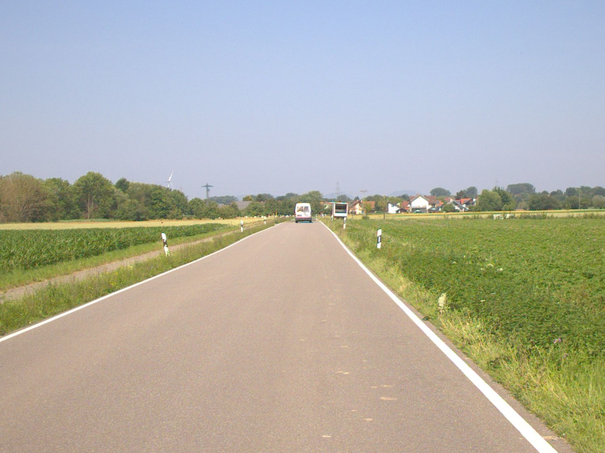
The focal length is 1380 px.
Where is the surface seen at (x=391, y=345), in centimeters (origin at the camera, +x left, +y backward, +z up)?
(-102, -1578, -136)

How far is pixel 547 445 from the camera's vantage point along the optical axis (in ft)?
29.6

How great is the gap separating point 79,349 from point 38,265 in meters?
30.2

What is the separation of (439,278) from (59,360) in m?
11.5

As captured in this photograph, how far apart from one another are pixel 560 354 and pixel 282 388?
2553 millimetres

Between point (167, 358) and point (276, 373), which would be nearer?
point (276, 373)

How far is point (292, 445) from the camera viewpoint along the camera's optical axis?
898cm

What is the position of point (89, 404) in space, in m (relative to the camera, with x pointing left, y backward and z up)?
(1.74, -11.29, -1.45)

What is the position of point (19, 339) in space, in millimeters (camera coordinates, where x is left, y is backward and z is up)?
(3737, -18249, -1487)

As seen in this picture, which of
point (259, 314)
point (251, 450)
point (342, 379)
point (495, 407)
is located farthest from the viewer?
point (259, 314)

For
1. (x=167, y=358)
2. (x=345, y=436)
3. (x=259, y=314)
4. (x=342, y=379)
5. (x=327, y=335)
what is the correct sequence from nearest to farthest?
(x=345, y=436), (x=342, y=379), (x=167, y=358), (x=327, y=335), (x=259, y=314)

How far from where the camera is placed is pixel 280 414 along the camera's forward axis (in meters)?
10.4

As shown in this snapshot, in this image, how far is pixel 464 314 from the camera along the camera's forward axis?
1858cm

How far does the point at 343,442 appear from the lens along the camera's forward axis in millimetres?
9109

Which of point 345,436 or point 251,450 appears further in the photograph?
point 345,436

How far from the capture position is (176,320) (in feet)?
66.0

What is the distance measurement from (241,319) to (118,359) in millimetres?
4872

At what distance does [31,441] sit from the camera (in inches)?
376

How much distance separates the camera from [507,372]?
41.8ft

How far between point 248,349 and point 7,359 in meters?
2.74

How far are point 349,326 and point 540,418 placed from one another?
8351 millimetres

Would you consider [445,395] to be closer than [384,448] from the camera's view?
No

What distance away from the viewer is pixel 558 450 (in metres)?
8.82
